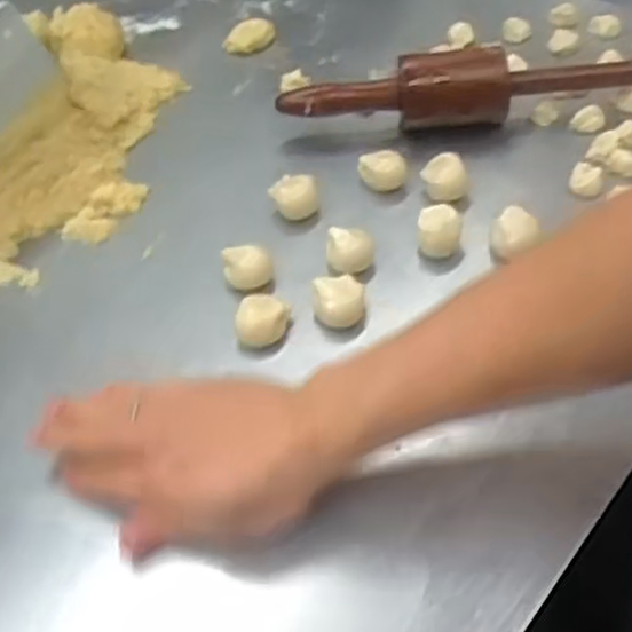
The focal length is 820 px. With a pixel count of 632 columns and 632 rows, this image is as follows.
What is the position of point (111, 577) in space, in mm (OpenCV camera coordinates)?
(-113, 146, 462)

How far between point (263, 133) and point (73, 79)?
6.52 inches

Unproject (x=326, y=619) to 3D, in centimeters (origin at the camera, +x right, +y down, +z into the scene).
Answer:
(0.6, 16.2, 43.2)

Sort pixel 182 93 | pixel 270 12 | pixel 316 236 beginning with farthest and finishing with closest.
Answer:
pixel 270 12
pixel 182 93
pixel 316 236

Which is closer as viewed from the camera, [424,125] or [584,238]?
[584,238]

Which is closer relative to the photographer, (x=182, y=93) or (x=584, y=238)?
(x=584, y=238)

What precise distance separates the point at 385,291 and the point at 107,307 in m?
0.20

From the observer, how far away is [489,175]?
2.162 ft

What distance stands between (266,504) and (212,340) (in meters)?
0.17

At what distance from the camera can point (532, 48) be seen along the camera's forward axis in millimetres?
808

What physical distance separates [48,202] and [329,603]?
1.343 ft

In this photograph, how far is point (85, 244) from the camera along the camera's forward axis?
66.3 centimetres

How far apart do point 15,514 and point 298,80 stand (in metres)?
0.46

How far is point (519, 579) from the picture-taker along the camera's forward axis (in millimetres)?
434

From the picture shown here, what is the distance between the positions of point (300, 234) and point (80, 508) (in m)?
0.26

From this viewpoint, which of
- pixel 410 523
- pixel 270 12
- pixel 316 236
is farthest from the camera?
pixel 270 12

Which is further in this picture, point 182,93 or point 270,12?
point 270,12

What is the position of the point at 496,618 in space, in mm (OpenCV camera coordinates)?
(95, 160, 421)

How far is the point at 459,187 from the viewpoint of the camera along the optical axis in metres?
0.64

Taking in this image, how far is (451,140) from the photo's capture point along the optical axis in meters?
0.71

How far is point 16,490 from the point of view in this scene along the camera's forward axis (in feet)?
1.72

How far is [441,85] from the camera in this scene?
0.68 metres

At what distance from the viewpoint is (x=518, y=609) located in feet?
1.38
